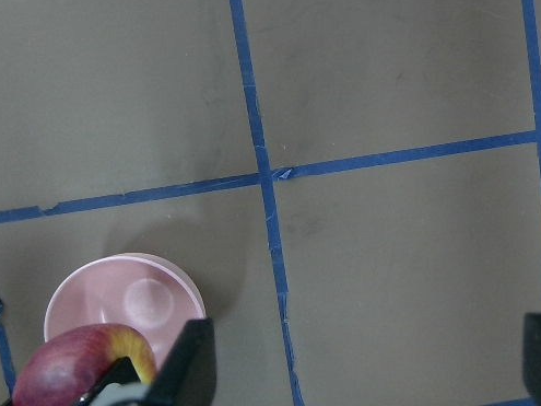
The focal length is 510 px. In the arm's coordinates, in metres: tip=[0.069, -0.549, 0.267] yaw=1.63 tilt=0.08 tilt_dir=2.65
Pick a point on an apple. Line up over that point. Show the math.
Apple: at (67, 364)
Going straight down, the gripper lands at: (332, 201)
Offset right in the picture ~ -0.156 m
Offset up in the picture ~ -0.067 m
Picture right, in the arm's axes = (cos(yaw), sin(yaw)) = (cos(1.63), sin(1.63)) = (-0.059, 0.998)
Picture up, in the arm's axes = (-sin(yaw), cos(yaw)) = (-0.998, -0.059)
Move = offset right * picture right + offset up * picture up = -0.156 * (-0.059, 0.998) + (-0.067) * (-0.998, -0.059) = (0.076, -0.152) m
New position = tip + move = (0.069, -0.549) + (0.076, -0.152) = (0.145, -0.701) m
Length of the move = sqrt(0.076**2 + (-0.152)**2) = 0.170 m
Lined up already (within 0.02 m)? 0.170 >= 0.02, so no
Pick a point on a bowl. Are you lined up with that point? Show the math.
Bowl: at (142, 291)
Going straight down, the gripper lands at: (332, 201)
Offset right in the picture ~ -0.164 m
Offset up in the picture ~ -0.073 m
Picture right, in the arm's axes = (cos(yaw), sin(yaw)) = (cos(1.63), sin(1.63)) = (-0.059, 0.998)
Picture up, in the arm's axes = (-sin(yaw), cos(yaw)) = (-0.998, -0.059)
Move = offset right * picture right + offset up * picture up = -0.164 * (-0.059, 0.998) + (-0.073) * (-0.998, -0.059) = (0.083, -0.159) m
New position = tip + move = (0.069, -0.549) + (0.083, -0.159) = (0.152, -0.708) m
Length of the move = sqrt(0.083**2 + (-0.159)**2) = 0.179 m
Lined up (within 0.02 m)? 0.179 >= 0.02, so no
